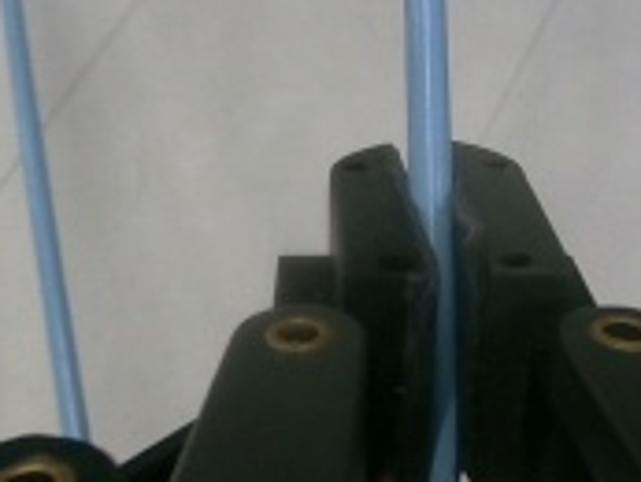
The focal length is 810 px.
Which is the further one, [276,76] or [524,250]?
[276,76]

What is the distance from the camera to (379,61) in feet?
0.65

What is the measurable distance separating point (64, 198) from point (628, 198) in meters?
0.13

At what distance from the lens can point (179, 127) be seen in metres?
0.19

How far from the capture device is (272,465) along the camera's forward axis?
63 mm

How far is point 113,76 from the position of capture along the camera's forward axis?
0.20 metres

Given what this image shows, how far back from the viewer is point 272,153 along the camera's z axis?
18.9 cm

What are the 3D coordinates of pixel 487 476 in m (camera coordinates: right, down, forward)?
(0.020, 0.027, 0.091)

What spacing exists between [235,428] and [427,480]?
0.04 m

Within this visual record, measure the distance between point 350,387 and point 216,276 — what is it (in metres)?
0.11

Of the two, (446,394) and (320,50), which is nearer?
(446,394)

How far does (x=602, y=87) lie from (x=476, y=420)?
128 millimetres

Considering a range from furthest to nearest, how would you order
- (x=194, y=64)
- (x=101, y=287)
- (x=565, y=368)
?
1. (x=194, y=64)
2. (x=101, y=287)
3. (x=565, y=368)

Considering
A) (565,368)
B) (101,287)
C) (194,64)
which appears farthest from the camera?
(194,64)

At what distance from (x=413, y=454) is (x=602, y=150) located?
0.387 feet

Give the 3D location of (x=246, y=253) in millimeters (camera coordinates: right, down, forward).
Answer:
(-16, 3, 179)

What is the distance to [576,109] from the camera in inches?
7.50

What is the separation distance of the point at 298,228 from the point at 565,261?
9.7 cm

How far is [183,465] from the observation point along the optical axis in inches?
2.50

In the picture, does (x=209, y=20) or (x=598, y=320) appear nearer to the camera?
(x=598, y=320)

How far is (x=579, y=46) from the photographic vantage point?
0.20 metres

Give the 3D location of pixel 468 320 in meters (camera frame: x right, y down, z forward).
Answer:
(0.017, 0.009, 0.091)

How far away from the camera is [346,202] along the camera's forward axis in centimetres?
10.7
